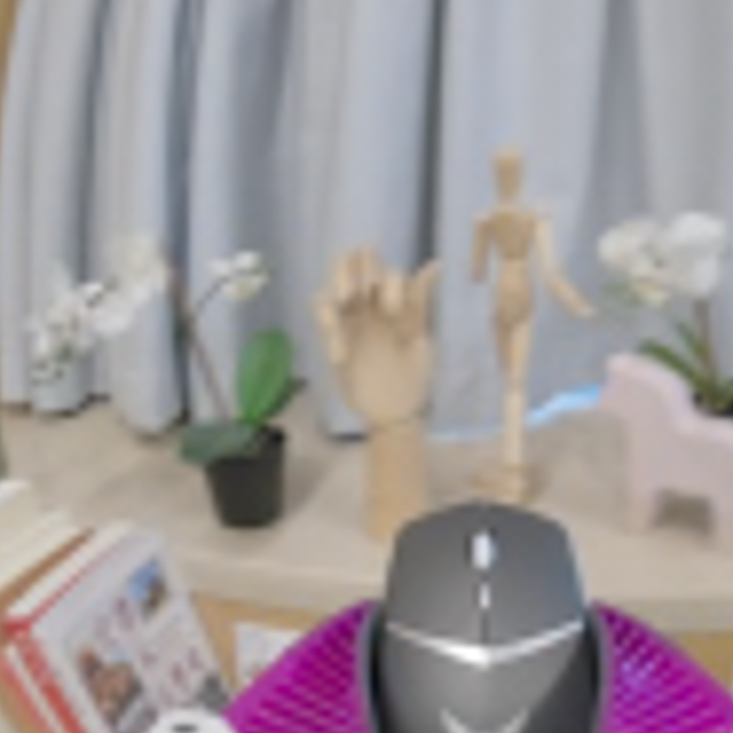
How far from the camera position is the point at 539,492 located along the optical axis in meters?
0.67

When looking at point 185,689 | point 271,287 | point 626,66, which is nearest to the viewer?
point 185,689

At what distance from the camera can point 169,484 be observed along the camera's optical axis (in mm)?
730

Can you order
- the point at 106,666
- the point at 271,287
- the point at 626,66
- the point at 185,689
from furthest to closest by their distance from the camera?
the point at 271,287
the point at 626,66
the point at 185,689
the point at 106,666

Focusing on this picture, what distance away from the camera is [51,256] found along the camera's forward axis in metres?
0.89

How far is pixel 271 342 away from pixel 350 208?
0.22 metres

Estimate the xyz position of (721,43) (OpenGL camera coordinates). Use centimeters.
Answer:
(41.8, 39.6, -69.0)

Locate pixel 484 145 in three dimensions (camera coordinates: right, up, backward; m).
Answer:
(0.136, 0.264, -0.788)

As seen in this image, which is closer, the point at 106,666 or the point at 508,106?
the point at 106,666

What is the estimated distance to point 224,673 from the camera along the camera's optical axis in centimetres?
59.5

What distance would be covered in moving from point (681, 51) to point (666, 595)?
0.65m

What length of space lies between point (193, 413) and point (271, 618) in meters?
0.36

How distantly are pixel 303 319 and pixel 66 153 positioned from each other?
0.41 meters

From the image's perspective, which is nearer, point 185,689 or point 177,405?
point 185,689

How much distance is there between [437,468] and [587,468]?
0.536 feet

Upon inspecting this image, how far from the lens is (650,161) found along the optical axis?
78.4cm

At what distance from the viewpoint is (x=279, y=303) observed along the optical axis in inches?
36.54

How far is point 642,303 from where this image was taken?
56.7cm

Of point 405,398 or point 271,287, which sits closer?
point 405,398

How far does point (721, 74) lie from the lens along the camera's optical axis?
69.7cm

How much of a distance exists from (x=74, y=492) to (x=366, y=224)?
45.0cm

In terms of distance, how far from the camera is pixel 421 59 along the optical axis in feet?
2.58

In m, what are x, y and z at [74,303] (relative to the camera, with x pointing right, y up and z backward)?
(-0.259, 0.053, -0.569)
